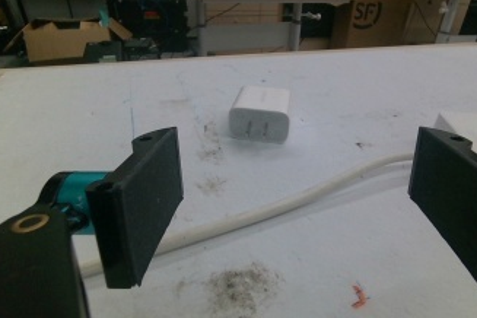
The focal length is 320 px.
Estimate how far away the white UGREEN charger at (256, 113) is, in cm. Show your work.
Actual span: about 4.4 cm
Endpoints: (229, 111), (287, 116)
Apparent span = sqrt((287 - 229)^2 + (116 - 111)^2) = 58 px
Depth = focal length * actual span / apparent span = 320 * 4.4 / 58 = 24.3 cm
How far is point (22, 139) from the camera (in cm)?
24.1
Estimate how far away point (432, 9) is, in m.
2.680
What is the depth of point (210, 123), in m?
0.277
